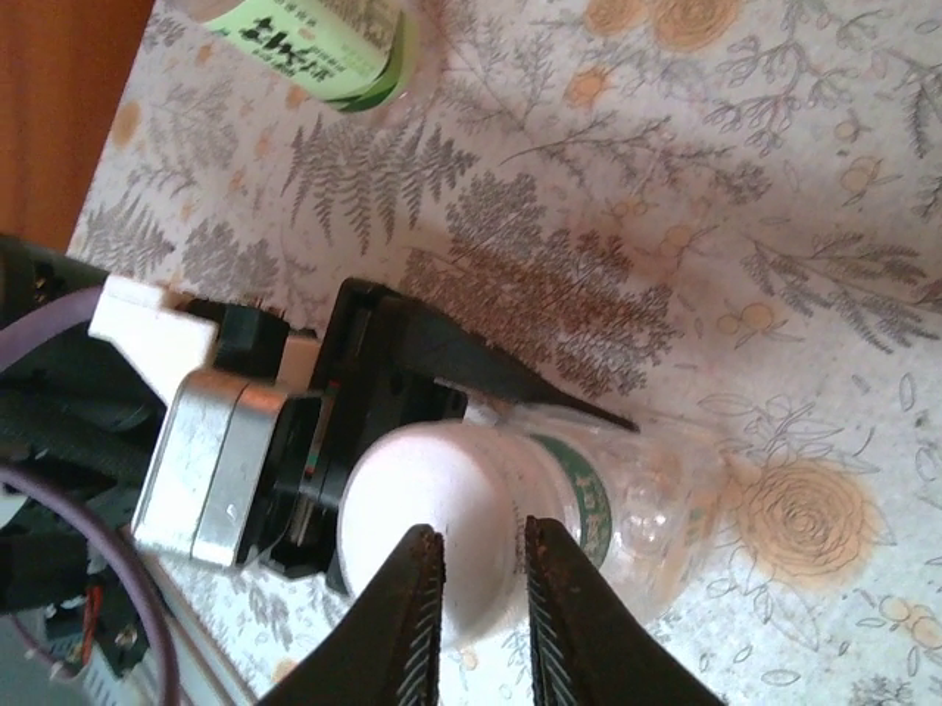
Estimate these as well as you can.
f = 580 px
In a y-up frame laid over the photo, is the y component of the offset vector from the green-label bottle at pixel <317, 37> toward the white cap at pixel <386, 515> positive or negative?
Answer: negative
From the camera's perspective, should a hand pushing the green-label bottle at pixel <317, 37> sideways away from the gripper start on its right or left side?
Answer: right
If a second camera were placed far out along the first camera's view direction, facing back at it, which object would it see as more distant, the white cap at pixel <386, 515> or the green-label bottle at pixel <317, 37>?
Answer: the white cap
